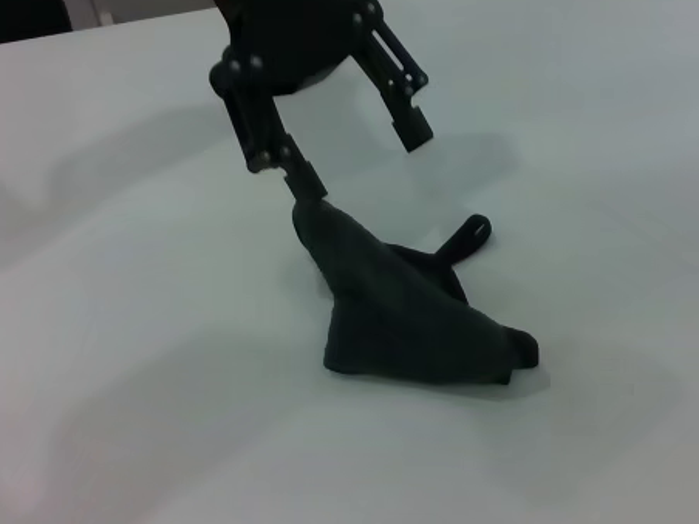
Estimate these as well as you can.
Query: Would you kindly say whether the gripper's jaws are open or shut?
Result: The gripper's jaws are open, with a clear gap between them.
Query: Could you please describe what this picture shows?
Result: A black two-fingered gripper is positioned over a crumpled dark cloth with a small loop, which lies on a plain white surface.
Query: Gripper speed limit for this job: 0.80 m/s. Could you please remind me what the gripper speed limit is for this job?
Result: 0.80 m/s
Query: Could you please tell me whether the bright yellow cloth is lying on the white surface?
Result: The cloth on the white surface is actually dark, nearly black-green, rather than bright yellow.
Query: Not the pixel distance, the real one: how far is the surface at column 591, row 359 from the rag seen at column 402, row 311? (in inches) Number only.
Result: 3.7
